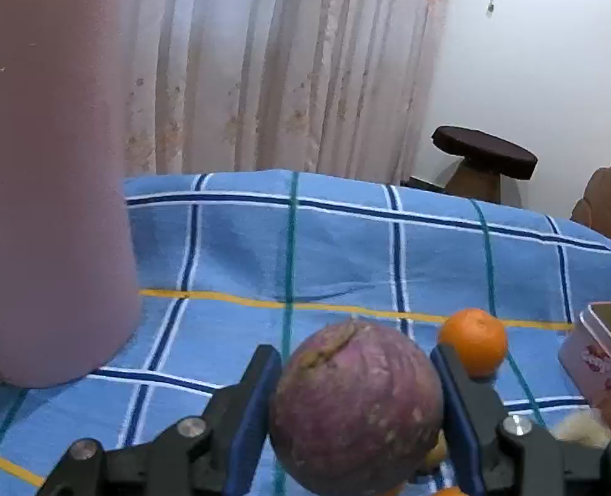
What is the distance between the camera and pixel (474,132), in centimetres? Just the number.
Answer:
205.9
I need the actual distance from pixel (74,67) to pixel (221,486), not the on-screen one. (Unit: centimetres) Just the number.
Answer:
16.9
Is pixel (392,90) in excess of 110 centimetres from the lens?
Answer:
Yes
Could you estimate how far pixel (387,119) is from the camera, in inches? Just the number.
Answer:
77.3
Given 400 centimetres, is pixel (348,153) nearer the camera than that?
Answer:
Yes
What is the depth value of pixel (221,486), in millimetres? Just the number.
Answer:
63
